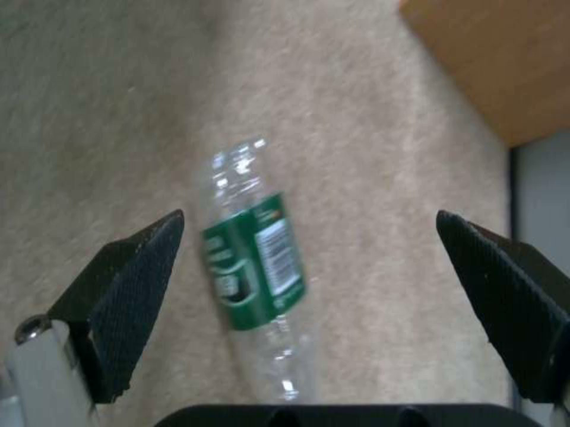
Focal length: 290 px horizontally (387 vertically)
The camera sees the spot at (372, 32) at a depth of 0.366 metres.
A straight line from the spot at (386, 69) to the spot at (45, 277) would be 0.379 metres long.
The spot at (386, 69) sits 0.372 metres from the camera.
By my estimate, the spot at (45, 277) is 0.162 metres from the camera.
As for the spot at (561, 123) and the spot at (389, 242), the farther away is the spot at (561, 123).
